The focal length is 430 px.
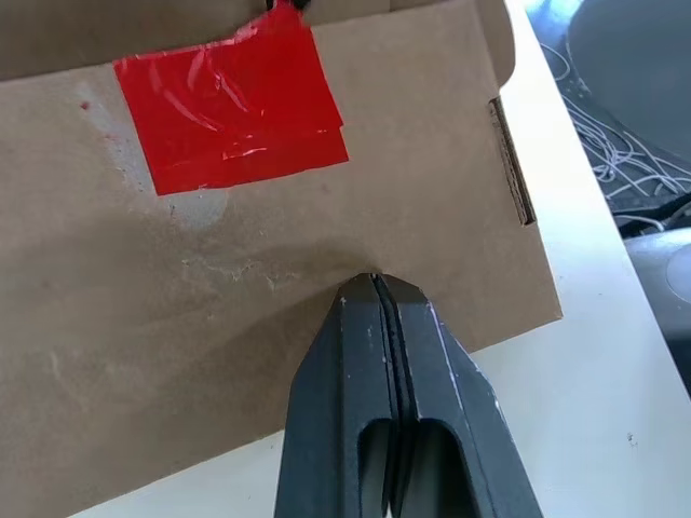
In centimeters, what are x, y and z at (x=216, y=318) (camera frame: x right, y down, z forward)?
(-2.8, 1.2, 9.2)

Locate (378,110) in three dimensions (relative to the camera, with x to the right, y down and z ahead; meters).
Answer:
(0.008, -0.037, 0.104)

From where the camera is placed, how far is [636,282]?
0.170 metres

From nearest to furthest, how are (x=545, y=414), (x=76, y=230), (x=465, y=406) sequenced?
(x=465, y=406)
(x=76, y=230)
(x=545, y=414)

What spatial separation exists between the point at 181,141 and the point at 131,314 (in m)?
0.039

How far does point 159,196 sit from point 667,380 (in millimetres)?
179

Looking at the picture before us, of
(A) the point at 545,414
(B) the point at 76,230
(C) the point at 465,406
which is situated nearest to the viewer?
(C) the point at 465,406

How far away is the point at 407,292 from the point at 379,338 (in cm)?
1.6

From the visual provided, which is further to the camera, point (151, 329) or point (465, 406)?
point (151, 329)

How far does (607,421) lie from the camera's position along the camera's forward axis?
0.476 ft

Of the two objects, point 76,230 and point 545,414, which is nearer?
point 76,230

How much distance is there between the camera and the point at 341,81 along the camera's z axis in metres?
0.102

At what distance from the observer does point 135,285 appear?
88mm

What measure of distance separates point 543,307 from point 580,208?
0.096 meters

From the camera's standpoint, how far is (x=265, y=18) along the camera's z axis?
0.321ft

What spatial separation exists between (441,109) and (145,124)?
0.070 meters

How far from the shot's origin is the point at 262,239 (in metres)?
0.095

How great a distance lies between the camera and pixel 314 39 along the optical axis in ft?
0.329

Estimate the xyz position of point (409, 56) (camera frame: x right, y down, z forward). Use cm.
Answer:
(1.6, -5.2, 10.6)

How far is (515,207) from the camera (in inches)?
4.36

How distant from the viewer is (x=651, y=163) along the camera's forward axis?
101.0cm
